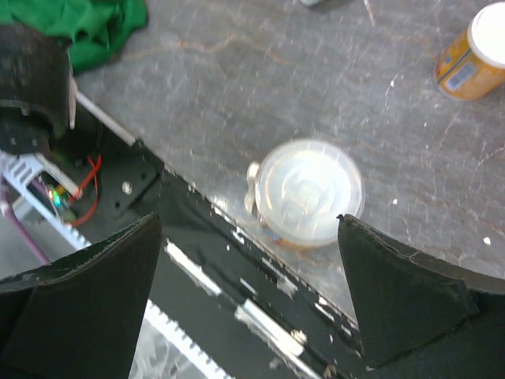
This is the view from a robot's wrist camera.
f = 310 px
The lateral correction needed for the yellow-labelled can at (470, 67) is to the right.
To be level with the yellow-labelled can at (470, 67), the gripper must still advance 20.2 cm.
